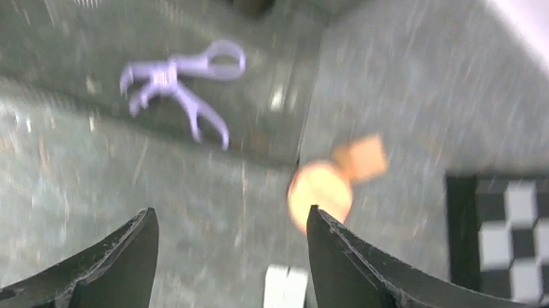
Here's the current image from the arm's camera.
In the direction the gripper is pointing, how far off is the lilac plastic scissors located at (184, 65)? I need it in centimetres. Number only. 17.2
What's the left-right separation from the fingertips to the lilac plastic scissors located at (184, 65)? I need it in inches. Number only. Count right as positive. -1.5
